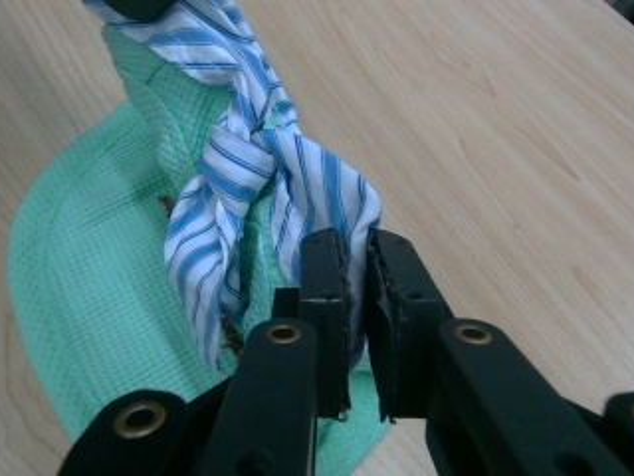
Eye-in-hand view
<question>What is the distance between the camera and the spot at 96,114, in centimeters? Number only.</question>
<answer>20.2</answer>
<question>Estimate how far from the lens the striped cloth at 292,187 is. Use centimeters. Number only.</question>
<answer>9.7</answer>
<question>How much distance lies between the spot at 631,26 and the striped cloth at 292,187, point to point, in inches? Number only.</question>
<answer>15.5</answer>
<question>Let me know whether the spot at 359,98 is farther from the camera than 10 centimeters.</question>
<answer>yep</answer>
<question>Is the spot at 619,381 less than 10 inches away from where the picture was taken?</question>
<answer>yep</answer>
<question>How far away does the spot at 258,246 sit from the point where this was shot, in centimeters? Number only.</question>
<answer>10.0</answer>
